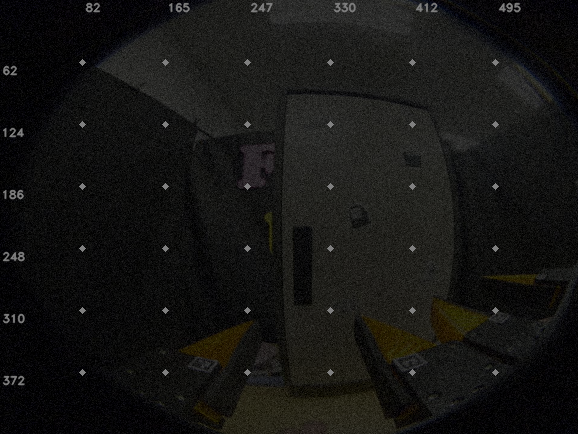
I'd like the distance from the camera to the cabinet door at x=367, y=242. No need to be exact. 328mm
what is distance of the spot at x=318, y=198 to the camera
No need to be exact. 342mm
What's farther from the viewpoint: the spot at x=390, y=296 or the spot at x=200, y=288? the spot at x=200, y=288
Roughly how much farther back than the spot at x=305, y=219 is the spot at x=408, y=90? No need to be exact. 1186mm
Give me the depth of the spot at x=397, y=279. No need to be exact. 317mm
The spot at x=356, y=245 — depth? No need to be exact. 328mm
